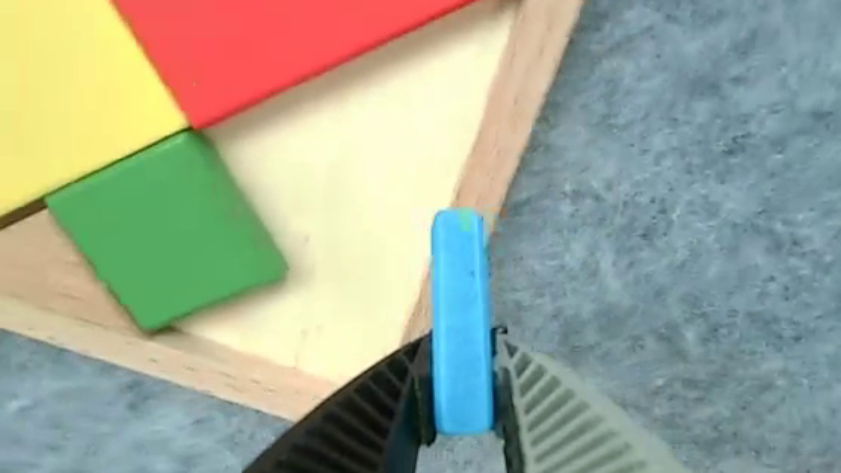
Suppose the image is cut in two down the middle and only the left piece is saved. Is the yellow triangle at (x=68, y=74) in the saved piece?
Yes
Suppose the picture is drawn on a screen starting at its bottom row. Which shows up first, the yellow triangle at (x=68, y=74) or the green square at (x=166, y=228)?
The green square
